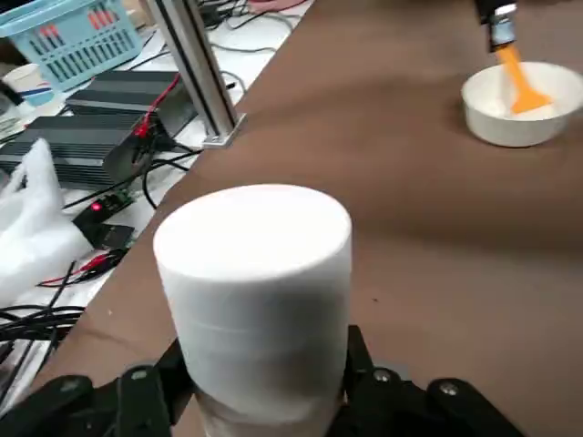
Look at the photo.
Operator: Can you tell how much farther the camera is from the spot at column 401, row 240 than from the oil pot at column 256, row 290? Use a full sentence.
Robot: In this image, the spot at column 401, row 240 is behind the oil pot at column 256, row 290 by roughly 273 millimeters.
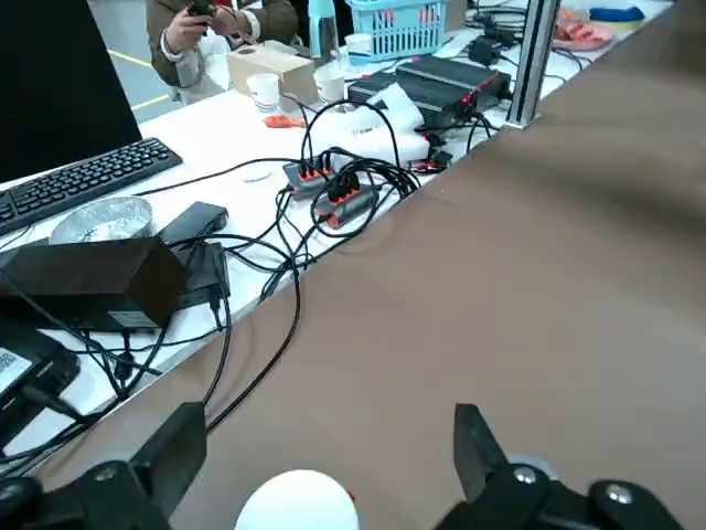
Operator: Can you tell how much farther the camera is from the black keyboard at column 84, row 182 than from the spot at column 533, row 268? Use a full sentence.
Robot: In this image, the black keyboard at column 84, row 182 is behind the spot at column 533, row 268 by roughly 230 millimeters.
